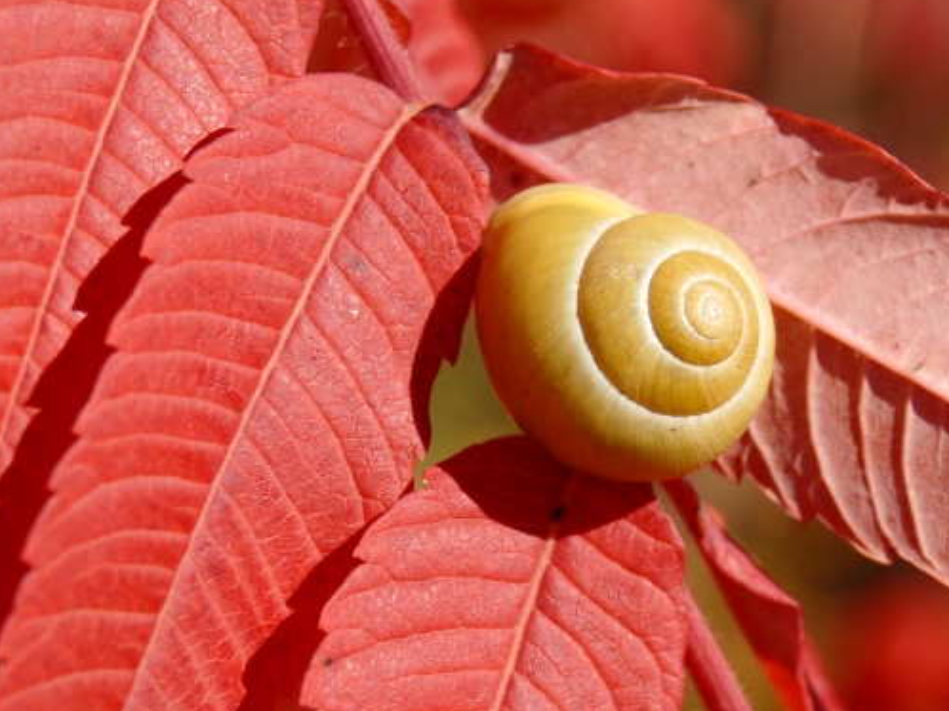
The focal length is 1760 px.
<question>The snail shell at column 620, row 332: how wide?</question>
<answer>2 centimeters</answer>
